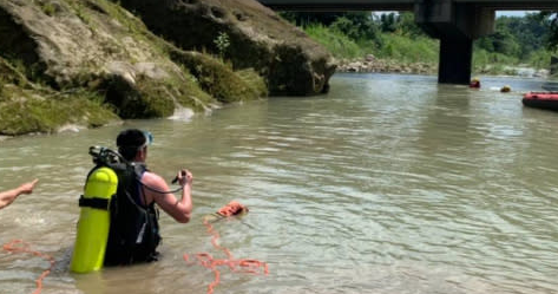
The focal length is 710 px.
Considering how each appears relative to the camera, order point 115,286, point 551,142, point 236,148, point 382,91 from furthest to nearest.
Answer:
1. point 382,91
2. point 551,142
3. point 236,148
4. point 115,286

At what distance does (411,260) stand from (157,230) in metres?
1.83

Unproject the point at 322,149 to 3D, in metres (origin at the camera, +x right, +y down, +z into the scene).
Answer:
(0.65, 0.03, 10.64)

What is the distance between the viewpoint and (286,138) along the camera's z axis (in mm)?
11631

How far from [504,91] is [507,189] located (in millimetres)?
21681

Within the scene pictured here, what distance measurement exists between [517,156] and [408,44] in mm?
57127

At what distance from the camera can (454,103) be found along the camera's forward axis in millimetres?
21616

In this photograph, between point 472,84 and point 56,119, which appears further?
point 472,84

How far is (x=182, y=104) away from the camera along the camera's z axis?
14.5m

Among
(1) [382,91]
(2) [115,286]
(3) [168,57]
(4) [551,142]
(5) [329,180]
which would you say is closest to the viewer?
(2) [115,286]

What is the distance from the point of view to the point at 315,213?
259 inches

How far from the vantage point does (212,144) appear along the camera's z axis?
10594 mm

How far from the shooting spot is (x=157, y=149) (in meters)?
9.95

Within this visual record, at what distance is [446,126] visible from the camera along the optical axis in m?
14.5

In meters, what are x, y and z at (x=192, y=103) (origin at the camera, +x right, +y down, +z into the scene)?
(-1.80, -0.91, 14.91)

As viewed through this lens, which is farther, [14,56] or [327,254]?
[14,56]

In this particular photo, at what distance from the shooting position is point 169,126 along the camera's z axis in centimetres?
1246

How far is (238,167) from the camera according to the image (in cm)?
880

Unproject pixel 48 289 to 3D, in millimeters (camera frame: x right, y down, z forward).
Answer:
(-1382, 855, 4367)

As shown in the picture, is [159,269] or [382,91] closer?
[159,269]

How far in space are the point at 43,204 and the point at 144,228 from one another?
7.11 feet

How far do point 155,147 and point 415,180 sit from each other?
149 inches

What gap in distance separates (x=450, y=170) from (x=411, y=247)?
3743mm
